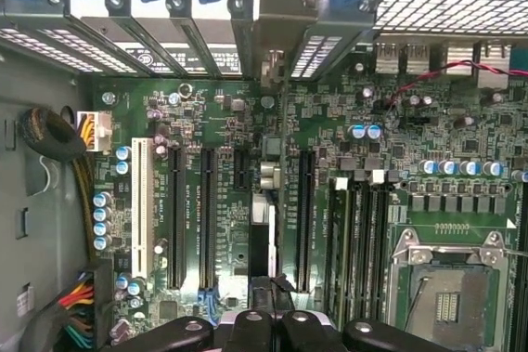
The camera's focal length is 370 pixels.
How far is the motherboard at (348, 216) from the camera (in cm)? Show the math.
Actual span ≈ 27.1 cm
Edge pixels: (95, 208), (520, 222)
Span in the image = √((520 - 95)² + (222 - 208)²) = 425 px
Depth = focal length · actual span / span in the image = 370 · 27.1 / 425 = 23.6 cm
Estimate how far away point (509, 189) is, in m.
0.229
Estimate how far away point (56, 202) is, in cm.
20.5
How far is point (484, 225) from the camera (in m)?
0.232
